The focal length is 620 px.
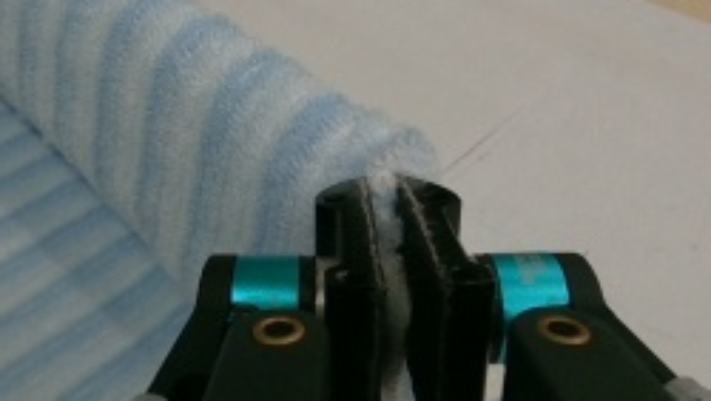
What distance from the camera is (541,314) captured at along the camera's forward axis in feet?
0.238

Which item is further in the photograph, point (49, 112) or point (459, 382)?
point (49, 112)

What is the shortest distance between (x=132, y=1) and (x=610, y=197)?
0.181 meters

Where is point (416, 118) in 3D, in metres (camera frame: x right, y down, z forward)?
(0.026, -0.035, 0.267)

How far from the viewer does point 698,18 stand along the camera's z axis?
1.190 feet

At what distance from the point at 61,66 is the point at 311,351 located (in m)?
0.157

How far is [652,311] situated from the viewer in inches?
8.01

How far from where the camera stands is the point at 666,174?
251 millimetres

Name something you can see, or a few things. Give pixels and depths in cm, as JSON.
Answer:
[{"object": "towel", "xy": [83, 112], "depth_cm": 18.3}]

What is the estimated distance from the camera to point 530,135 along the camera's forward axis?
26.3 cm

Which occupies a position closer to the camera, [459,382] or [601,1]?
[459,382]

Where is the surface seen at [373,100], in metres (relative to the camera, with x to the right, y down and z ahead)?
(0.008, -0.044, 0.274)

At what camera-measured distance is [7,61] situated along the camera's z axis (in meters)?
0.201

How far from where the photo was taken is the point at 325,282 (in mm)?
80

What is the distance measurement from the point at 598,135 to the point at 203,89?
0.584ft

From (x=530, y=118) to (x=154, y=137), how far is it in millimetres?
167

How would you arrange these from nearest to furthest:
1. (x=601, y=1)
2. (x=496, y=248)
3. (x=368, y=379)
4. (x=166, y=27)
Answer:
(x=368, y=379), (x=166, y=27), (x=496, y=248), (x=601, y=1)

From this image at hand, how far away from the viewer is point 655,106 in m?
0.281
